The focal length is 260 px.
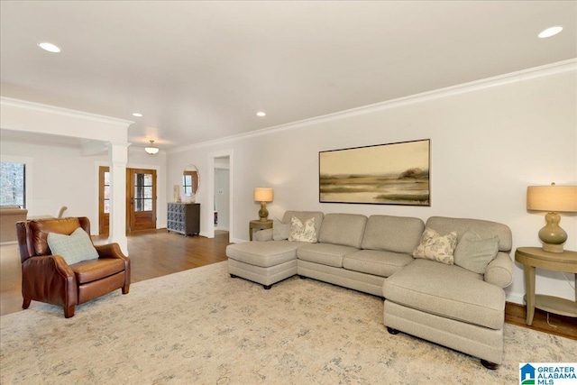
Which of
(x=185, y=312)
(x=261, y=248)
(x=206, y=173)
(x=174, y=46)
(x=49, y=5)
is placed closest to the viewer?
(x=49, y=5)

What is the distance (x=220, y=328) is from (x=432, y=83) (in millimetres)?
3561

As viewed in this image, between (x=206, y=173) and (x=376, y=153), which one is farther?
(x=206, y=173)

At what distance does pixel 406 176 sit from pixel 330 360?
8.61 feet

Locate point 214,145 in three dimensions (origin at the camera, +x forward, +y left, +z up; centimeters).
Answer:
(677, 190, 120)

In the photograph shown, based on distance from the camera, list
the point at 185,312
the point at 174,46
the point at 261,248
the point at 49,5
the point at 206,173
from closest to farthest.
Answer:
the point at 49,5, the point at 174,46, the point at 185,312, the point at 261,248, the point at 206,173

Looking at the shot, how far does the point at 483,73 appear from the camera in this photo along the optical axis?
2.91m

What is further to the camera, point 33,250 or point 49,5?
point 33,250

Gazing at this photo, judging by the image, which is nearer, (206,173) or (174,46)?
(174,46)

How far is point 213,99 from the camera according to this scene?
12.1 feet

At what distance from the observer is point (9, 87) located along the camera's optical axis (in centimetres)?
322

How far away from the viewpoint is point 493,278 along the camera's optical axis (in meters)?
2.28

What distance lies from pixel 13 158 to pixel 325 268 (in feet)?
25.1

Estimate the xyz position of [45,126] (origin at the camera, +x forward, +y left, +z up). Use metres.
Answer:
(4.00, 3.67, 0.99)

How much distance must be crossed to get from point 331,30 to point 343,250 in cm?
256

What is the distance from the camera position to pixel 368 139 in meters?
4.09

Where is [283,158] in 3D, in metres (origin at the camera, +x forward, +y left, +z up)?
(5.24, 0.10, 0.68)

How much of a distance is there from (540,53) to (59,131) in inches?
244

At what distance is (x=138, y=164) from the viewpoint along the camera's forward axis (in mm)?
8055

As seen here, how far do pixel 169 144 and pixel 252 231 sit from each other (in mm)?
3878

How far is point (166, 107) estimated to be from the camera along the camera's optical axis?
4039 millimetres

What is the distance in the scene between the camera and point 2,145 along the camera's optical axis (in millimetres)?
6121

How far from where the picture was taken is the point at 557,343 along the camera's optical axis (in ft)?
7.20
